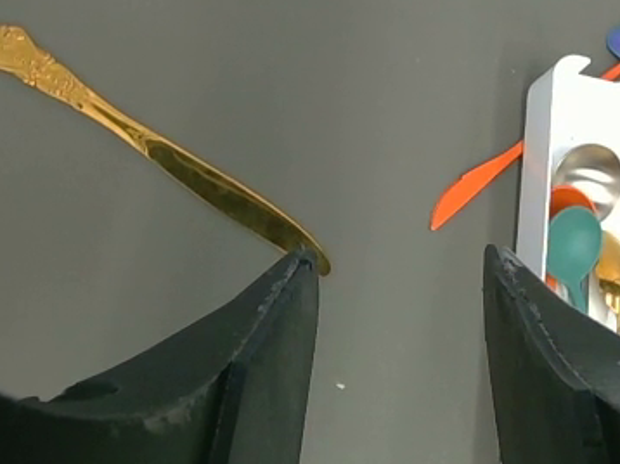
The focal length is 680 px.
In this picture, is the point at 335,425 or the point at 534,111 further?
the point at 534,111

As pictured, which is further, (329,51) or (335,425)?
(329,51)

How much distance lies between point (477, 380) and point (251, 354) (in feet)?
1.040

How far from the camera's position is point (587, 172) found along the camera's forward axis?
1.255 ft

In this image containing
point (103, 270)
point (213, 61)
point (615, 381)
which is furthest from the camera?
point (213, 61)

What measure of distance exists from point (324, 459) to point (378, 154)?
0.171 m

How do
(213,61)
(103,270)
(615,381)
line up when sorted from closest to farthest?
(615,381) < (103,270) < (213,61)

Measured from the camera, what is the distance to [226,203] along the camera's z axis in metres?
0.382

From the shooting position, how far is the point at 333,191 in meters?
0.392

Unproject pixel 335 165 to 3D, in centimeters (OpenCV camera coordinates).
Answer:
(1.5, -3.9, 39.5)

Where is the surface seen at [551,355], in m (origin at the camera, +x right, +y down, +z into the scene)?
(0.031, 0.016, 0.084)

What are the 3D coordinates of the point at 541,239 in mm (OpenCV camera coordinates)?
(128, 5, 365)

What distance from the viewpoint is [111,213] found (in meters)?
0.374

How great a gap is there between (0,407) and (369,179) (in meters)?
0.359

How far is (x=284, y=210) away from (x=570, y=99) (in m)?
0.186

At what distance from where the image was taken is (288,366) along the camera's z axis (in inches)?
4.61

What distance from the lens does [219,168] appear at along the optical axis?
0.386 metres

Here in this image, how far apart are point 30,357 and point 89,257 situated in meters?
0.055

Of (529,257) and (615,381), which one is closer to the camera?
(615,381)

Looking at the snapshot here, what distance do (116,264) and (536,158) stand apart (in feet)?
0.791

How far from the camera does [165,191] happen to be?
1.245ft

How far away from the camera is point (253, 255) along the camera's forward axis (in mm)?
379

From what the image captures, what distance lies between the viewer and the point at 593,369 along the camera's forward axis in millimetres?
79
